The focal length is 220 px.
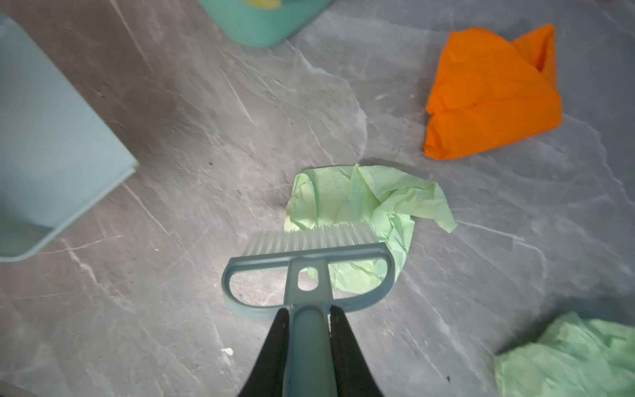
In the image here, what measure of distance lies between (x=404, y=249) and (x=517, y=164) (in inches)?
4.74

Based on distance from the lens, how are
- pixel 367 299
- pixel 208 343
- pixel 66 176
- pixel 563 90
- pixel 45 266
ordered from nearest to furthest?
1. pixel 367 299
2. pixel 66 176
3. pixel 563 90
4. pixel 208 343
5. pixel 45 266

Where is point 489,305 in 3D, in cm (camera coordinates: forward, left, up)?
(20.1, -16.3, -9.6)

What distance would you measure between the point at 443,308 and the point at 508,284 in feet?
0.194

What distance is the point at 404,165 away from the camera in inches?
8.26

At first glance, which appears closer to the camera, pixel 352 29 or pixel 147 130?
pixel 352 29

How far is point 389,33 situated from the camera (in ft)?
0.691

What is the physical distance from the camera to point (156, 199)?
0.803ft

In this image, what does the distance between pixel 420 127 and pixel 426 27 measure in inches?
3.42

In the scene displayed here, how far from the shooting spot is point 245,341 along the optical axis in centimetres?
23.3

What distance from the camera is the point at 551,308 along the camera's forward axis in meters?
0.195

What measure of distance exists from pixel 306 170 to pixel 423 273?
143mm

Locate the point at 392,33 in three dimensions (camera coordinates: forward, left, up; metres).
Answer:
(0.210, -0.079, 0.139)

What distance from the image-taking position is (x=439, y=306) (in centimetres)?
20.7

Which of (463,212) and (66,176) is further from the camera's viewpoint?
(463,212)

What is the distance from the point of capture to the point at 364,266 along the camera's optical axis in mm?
212

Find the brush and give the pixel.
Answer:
(309,268)

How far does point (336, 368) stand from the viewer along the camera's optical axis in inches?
2.39

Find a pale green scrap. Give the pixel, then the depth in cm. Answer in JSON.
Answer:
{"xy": [360, 199], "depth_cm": 21.2}
